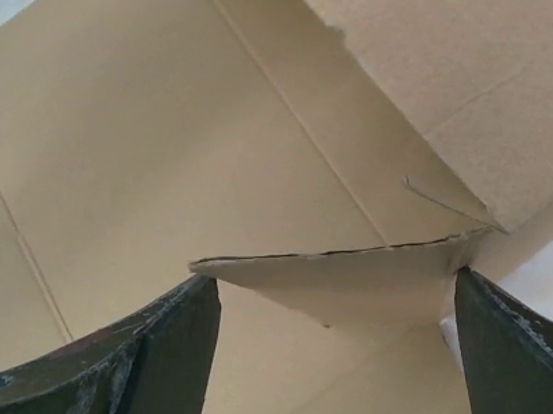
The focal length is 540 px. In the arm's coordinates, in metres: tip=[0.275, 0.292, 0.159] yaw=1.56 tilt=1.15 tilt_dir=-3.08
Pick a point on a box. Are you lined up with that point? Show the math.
Box: at (349, 18)
Where the gripper would land, going straight down: (378, 320)
Offset right in the picture ≈ 0.007 m (measured parallel to the ground, though from here the point appears left of the landing spot)
Offset up in the picture ≈ 0.059 m
Picture right, in the arm's axes = (cos(yaw), sin(yaw)) = (cos(1.56), sin(1.56)) = (0.011, 1.000)
Picture up, in the arm's axes = (-sin(yaw), cos(yaw)) = (-1.000, 0.011)
Move = offset right × picture right + offset up × picture up = 0.007 × (0.011, 1.000) + 0.059 × (-1.000, 0.011) = (-0.059, 0.008) m
Target = tip + move = (0.275, 0.292) + (-0.059, 0.008) = (0.216, 0.300) m
Length of the move = √((-0.059)² + 0.008²) = 0.060 m
Lined up (within 0.02 m)? 0.060 ≥ 0.02, so no
